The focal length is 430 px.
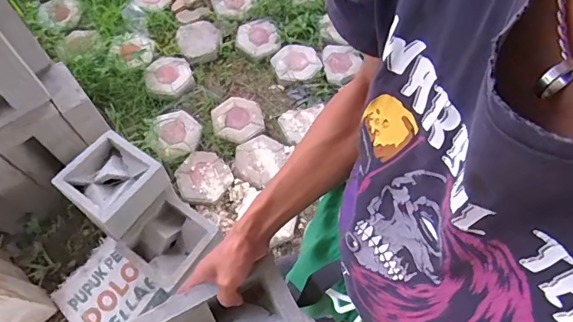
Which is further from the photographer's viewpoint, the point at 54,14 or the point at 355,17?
the point at 54,14

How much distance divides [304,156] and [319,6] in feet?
5.16

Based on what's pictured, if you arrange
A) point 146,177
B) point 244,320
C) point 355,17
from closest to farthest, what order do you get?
point 355,17, point 244,320, point 146,177

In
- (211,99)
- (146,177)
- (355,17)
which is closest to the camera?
(355,17)

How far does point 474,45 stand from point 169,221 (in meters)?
1.05

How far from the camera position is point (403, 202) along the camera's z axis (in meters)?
0.33

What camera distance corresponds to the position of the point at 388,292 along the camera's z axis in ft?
1.17

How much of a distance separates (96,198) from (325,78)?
3.373 ft

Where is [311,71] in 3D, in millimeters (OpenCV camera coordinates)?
(103, -368, 1775)

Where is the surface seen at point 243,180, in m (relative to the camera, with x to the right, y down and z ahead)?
(-0.157, 0.071, 1.564)

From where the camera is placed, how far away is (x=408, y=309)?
1.102ft

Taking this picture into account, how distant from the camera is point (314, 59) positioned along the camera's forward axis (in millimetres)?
1792

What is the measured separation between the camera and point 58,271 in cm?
142.3

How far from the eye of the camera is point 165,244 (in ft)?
3.73

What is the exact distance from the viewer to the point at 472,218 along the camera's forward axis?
239 millimetres

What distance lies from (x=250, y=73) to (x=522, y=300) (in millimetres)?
1652

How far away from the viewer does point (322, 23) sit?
1.86m

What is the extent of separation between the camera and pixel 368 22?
34.8 centimetres

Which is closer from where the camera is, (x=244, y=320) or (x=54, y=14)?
(x=244, y=320)

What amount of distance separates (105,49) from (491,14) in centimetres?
177.8

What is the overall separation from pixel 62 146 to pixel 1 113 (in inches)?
7.73

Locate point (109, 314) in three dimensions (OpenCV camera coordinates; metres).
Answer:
(-0.566, 0.493, 1.380)

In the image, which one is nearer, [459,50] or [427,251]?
[459,50]
